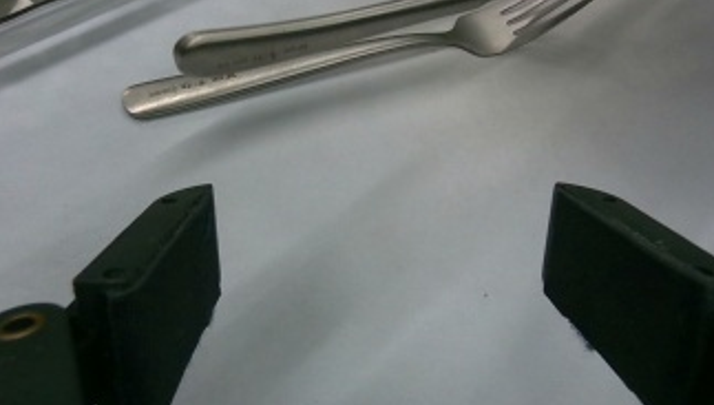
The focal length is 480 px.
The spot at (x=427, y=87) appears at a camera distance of 7.4 inches.
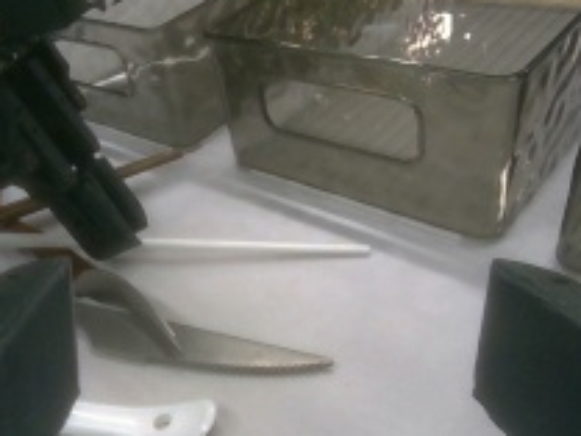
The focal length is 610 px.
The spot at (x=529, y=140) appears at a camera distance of 9.9 inches.
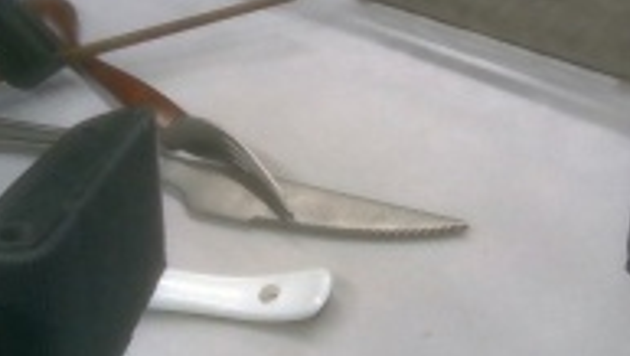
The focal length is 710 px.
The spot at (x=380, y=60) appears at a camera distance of 11.7 inches.
